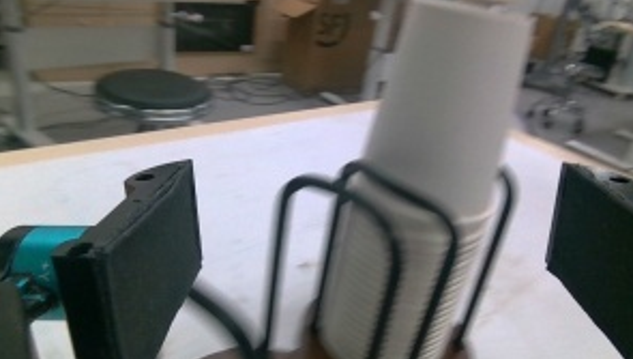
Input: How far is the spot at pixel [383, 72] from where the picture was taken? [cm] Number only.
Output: 244.8
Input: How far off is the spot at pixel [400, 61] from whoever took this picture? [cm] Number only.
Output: 20.1
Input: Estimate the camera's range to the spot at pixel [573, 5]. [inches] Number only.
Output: 155.2
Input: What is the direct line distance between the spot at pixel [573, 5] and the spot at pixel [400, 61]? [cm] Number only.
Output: 457.6
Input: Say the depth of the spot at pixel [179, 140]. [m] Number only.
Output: 0.523
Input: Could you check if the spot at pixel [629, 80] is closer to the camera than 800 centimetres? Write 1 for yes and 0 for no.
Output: 1
